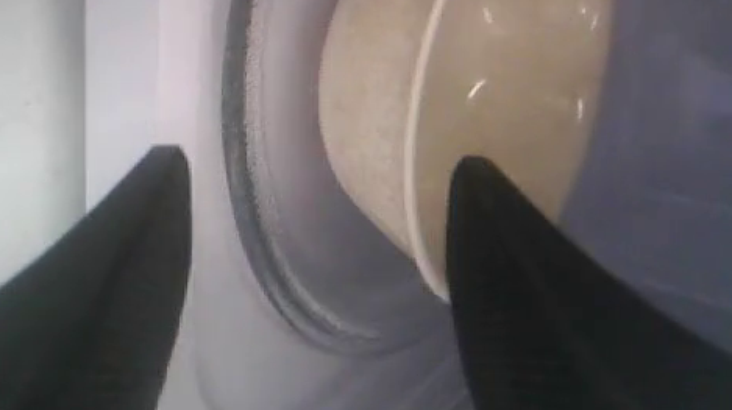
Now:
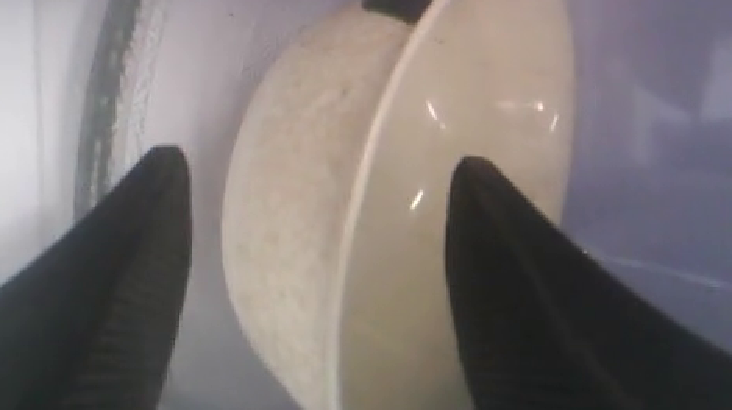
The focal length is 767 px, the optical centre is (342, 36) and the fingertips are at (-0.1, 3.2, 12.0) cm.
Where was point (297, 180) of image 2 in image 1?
[379, 49]
